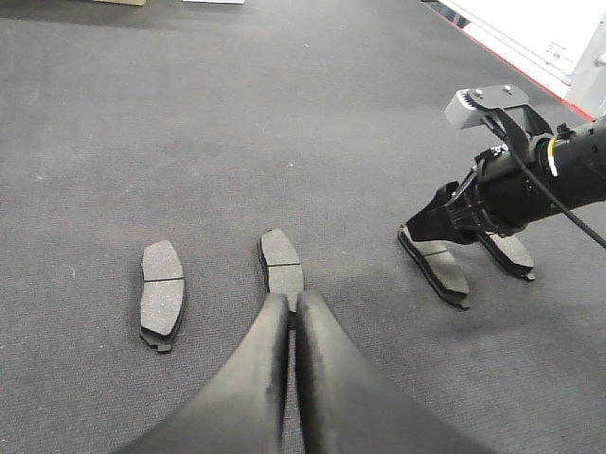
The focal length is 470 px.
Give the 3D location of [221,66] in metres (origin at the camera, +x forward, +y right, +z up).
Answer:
(0.774, -0.116, 0.234)

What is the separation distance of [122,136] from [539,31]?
0.907 meters

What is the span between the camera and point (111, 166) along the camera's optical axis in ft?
1.714

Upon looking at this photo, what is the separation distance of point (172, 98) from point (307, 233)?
0.310 m

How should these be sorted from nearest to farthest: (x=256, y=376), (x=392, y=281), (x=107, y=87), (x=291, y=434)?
(x=256, y=376) < (x=291, y=434) < (x=392, y=281) < (x=107, y=87)

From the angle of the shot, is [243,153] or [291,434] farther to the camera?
[243,153]

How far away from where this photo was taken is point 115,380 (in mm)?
340

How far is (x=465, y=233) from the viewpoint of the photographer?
440 mm

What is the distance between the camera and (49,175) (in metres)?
0.495

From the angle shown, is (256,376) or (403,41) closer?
(256,376)

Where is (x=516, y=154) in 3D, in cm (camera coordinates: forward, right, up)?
(36.2, 17.3, 4.1)

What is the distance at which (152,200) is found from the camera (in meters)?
0.492

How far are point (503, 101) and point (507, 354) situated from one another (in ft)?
0.727

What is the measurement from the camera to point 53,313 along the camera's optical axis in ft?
1.219

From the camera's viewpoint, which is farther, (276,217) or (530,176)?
(276,217)

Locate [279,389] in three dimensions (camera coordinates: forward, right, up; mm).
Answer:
(81, -2, -31)

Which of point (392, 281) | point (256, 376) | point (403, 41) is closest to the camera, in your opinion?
point (256, 376)

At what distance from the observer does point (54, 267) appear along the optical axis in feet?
1.329

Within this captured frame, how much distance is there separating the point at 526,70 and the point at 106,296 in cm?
98.5

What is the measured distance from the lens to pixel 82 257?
0.418 metres

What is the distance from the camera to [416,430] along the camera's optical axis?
2.61 inches

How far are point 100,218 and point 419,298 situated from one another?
12.58 inches

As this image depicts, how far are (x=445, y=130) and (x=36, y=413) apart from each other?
2.113 ft
